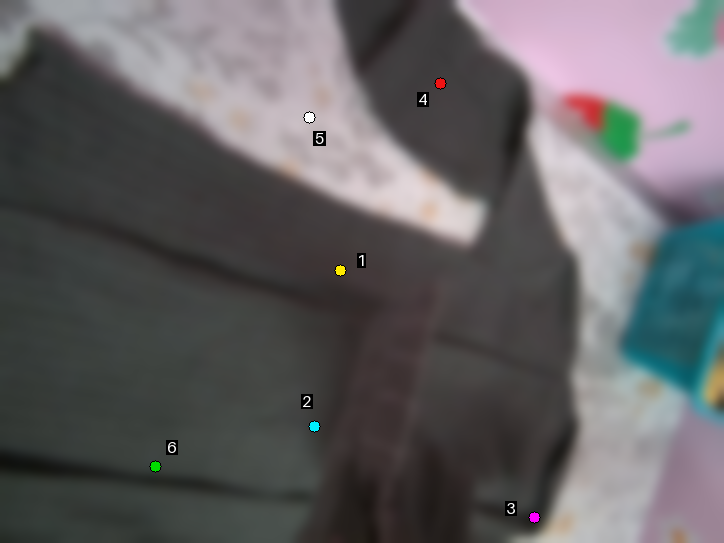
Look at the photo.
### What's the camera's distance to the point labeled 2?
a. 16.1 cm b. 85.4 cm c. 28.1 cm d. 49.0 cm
c. 28.1 cm

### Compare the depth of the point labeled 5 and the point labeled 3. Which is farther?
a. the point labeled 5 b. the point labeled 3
b. the point labeled 3

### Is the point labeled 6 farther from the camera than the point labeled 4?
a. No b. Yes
a. No

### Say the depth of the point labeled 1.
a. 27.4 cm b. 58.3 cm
a. 27.4 cm

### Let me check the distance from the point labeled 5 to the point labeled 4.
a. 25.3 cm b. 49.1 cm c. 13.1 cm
c. 13.1 cm

